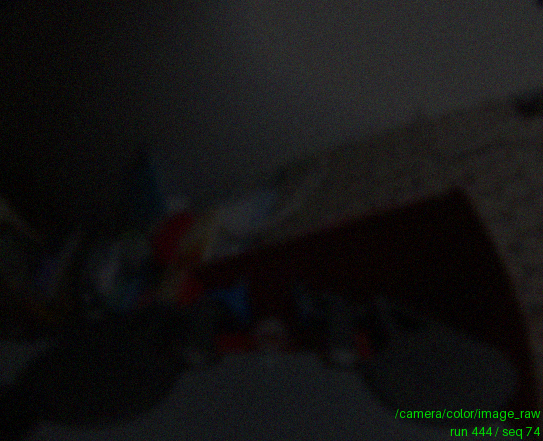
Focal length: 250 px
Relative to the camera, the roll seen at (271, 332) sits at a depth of 261 mm.
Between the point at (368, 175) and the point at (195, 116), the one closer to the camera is the point at (368, 175).
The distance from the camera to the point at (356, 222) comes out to 188 mm.
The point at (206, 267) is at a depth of 261 mm.
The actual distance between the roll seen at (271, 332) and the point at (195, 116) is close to 544 mm.
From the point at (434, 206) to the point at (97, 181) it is 1134 mm.
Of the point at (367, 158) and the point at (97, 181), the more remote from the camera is the point at (97, 181).
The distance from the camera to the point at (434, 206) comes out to 162 mm.
